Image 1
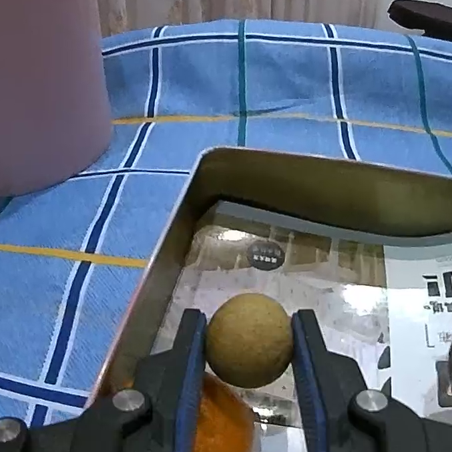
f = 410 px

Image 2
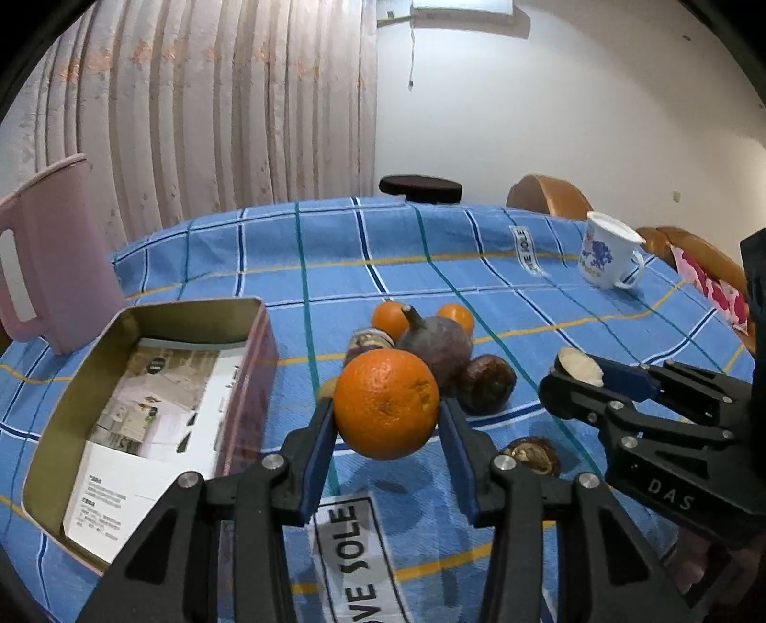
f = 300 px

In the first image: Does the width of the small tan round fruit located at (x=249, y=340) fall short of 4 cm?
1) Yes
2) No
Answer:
1) Yes
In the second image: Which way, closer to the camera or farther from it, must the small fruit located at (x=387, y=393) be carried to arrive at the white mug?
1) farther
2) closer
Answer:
1) farther
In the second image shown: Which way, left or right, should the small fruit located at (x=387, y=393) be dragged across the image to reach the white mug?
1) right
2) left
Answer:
1) right
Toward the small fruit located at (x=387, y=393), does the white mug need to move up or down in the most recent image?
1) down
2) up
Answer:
1) down
